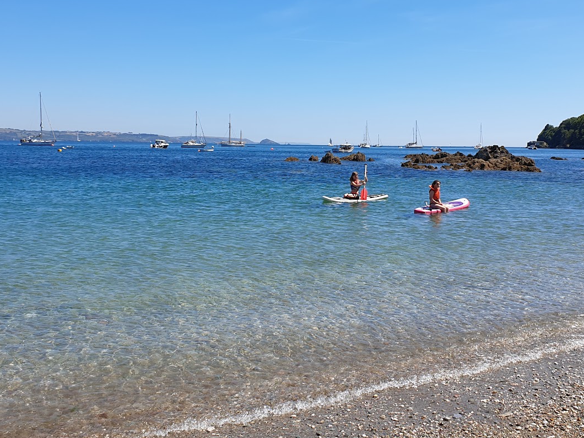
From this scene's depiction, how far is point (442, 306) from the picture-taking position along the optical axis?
12.0 metres

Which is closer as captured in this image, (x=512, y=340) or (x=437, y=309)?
(x=512, y=340)

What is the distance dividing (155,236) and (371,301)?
448 inches

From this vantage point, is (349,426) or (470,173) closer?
(349,426)

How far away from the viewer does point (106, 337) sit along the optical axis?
33.8 feet

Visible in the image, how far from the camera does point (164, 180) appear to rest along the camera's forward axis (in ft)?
178

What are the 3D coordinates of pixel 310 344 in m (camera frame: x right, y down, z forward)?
(0.36, 2.28, 9.89)

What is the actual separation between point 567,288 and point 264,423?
10042 millimetres

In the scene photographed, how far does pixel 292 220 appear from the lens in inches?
1020

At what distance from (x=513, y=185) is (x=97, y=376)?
47933mm

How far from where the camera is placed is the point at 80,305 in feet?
40.3

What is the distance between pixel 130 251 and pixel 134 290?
16.3 ft

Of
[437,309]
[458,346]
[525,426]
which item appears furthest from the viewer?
[437,309]

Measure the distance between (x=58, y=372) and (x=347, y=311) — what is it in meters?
5.76

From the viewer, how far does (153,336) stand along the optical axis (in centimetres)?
1034

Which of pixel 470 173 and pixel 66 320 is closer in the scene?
pixel 66 320

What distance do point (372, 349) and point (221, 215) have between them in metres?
19.1

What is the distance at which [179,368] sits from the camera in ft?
29.2

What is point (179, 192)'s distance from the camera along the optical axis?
134ft

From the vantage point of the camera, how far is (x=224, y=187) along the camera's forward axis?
4603 centimetres

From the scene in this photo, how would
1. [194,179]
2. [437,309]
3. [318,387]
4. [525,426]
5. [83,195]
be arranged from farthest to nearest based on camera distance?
[194,179], [83,195], [437,309], [318,387], [525,426]

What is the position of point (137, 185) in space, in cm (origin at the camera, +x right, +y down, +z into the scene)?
(-1356, -301, 4730)

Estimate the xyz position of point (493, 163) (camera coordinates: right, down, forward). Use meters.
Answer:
(28.82, -7.88, 74.10)
